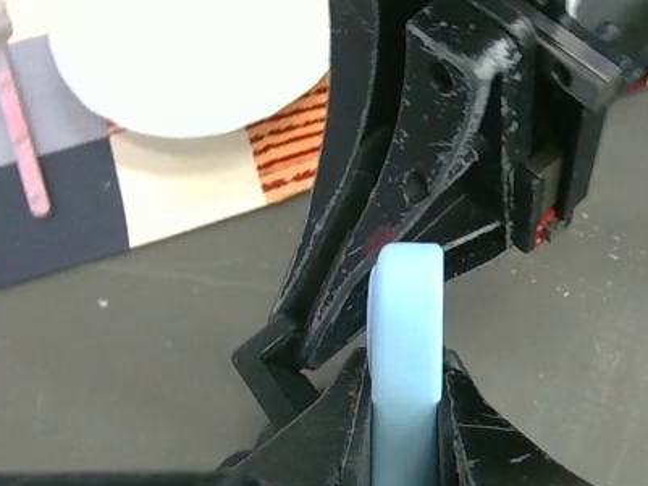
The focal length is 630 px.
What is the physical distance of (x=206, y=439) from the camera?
37.9 centimetres

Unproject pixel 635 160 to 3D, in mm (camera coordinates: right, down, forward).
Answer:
(212, -57, 411)

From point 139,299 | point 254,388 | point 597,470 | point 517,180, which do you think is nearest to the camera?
point 517,180

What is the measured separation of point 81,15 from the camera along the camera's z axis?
0.46 metres

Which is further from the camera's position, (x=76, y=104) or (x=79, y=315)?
(x=76, y=104)

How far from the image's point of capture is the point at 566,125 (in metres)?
0.15

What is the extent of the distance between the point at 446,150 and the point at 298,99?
1.048 ft

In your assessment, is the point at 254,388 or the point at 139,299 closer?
the point at 254,388

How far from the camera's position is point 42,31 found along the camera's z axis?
50.3cm

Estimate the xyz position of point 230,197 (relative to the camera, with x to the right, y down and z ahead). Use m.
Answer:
(-0.061, -0.029, 0.432)

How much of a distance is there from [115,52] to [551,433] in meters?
0.38

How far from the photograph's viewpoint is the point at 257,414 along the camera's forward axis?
0.38 metres

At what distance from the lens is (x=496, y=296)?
0.39m

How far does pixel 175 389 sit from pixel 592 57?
0.33 meters

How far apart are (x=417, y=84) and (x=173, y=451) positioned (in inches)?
11.99

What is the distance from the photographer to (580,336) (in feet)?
1.22

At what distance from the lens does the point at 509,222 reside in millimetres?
190

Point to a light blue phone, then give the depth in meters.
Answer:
(404, 446), 0.101 meters
